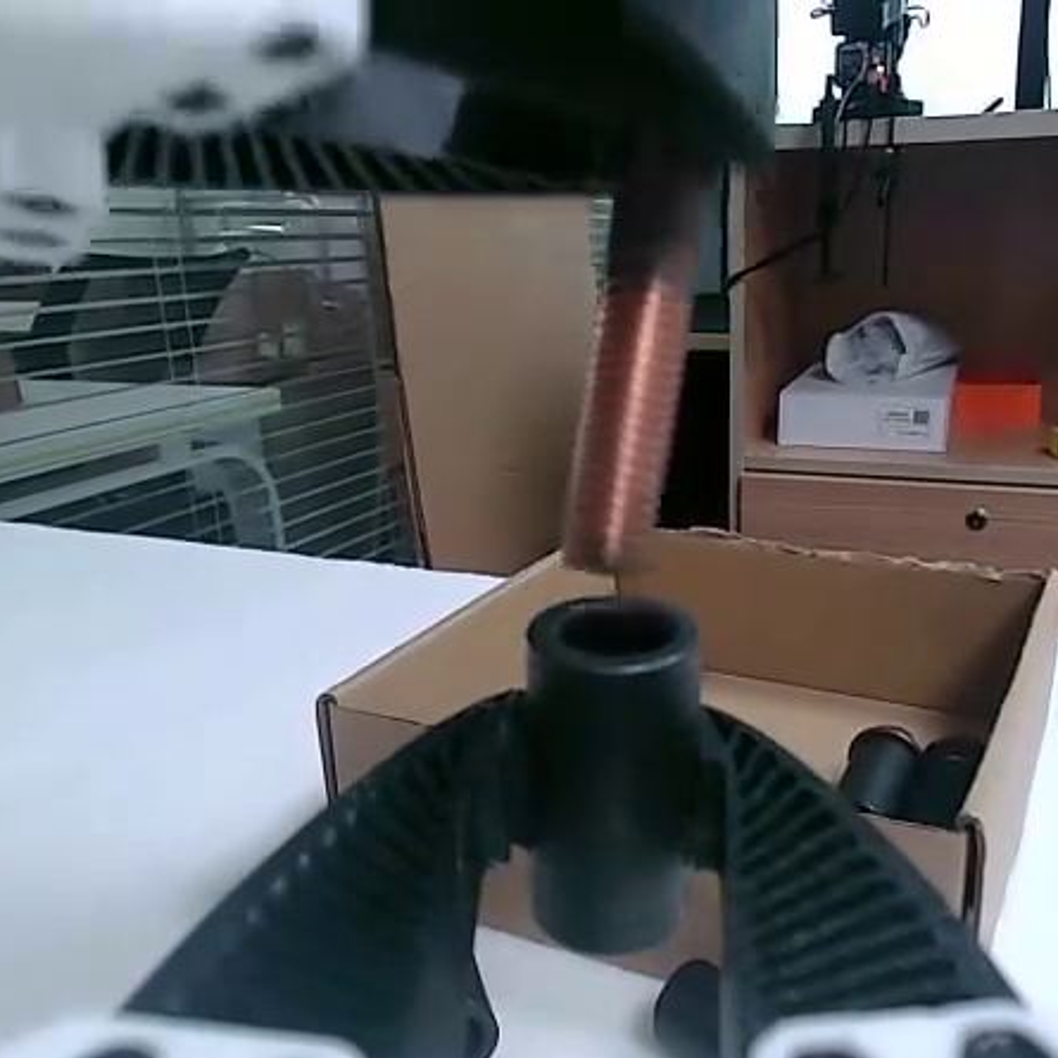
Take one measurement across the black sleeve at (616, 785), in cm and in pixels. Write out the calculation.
Real span ≈ 4.5 cm
Opposite edges: (616, 597), (616, 954)
Apparent span = 954 - 597 = 357 px
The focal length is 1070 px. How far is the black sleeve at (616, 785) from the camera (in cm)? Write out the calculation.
Depth = focal length * real span / apparent span = 1070 * 4.5 / 357 = 13.5 cm
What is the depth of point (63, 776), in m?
0.376
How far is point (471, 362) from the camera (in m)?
1.631
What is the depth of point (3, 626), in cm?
51.4
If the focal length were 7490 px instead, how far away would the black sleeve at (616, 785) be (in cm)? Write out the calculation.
Depth = focal length * real span / apparent span = 7490 * 4.5 / 357 = 94.4 cm
